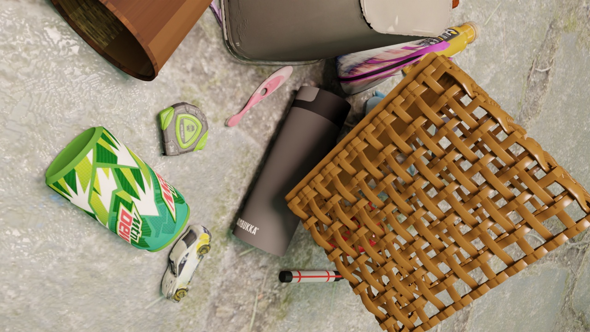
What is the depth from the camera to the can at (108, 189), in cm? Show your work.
Edge pixels: (64, 147), (176, 237)
True size across the line of sight ≈ 16.5 cm
Size in the image = √((176 − 64)² + (237 − 147)²) = 144 px
Focal length ≈ 420 px
Depth = focal length × true size ÷ size in the image = 420 × 16.5 ÷ 144 = 48.1 cm
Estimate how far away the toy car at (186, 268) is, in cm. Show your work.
Edge pixels: (202, 225), (165, 297)
True size across the line of sight ≈ 10.8 cm
Size in the image = √((202 − 165)² + (297 − 225)²) = 81 px
Depth = focal length × true size ÷ size in the image = 420 × 10.8 ÷ 81 = 56.0 cm
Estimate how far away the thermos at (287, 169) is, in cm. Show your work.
Edge pixels: (328, 91), (255, 247)
True size across the line of sight ≈ 25.2 cm
Size in the image = √((328 − 255)² + (247 − 91)²) = 172 px
Depth = focal length × true size ÷ size in the image = 420 × 25.2 ÷ 172 = 61.5 cm
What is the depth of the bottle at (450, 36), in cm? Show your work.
Edge pixels: (404, 76), (472, 21)
True size across the line of sight ≈ 16.1 cm
Size in the image = √((472 − 404)² + (76 − 21)²) = 87 px
Depth = focal length × true size ÷ size in the image = 420 × 16.1 ÷ 87 = 77.7 cm
